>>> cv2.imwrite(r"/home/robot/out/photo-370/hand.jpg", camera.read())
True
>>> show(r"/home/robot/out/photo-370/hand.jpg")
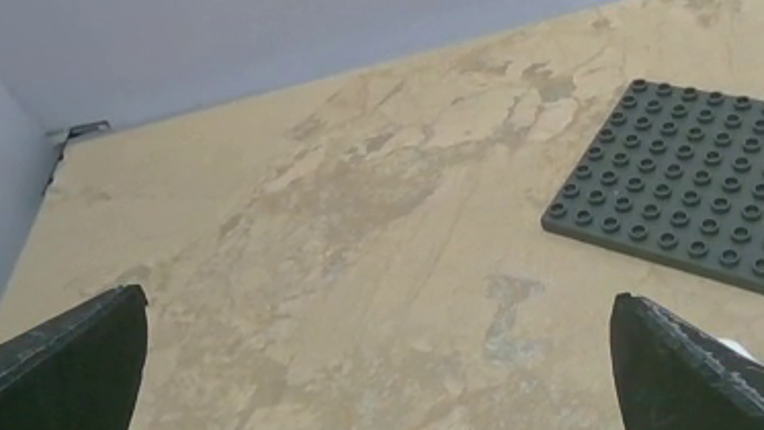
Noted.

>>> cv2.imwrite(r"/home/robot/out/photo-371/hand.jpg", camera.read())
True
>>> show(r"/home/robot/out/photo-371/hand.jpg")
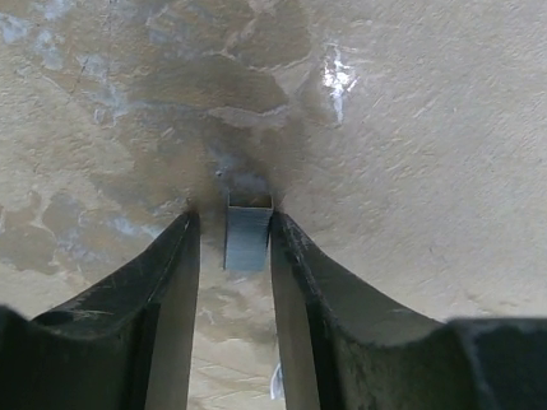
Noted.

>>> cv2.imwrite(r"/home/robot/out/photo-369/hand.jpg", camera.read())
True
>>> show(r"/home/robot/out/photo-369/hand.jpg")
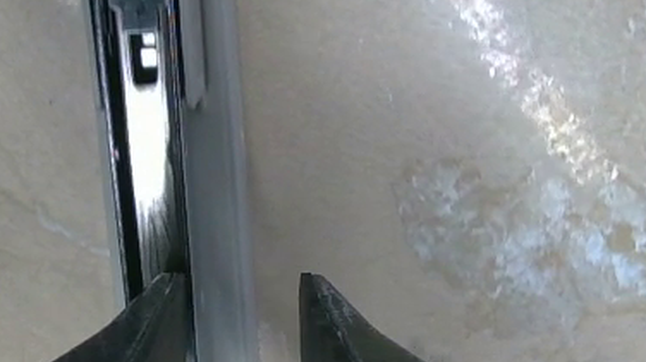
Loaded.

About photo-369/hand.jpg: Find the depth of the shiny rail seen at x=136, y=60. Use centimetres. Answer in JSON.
{"value_cm": 13.8}
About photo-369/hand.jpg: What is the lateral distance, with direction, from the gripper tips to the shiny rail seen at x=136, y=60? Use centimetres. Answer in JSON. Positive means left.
{"left_cm": 2.2}
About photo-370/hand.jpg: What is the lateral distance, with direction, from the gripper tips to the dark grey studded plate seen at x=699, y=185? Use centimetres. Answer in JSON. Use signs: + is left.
{"left_cm": -16.1}
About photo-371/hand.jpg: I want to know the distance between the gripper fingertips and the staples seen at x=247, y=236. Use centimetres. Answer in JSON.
{"value_cm": 0.6}
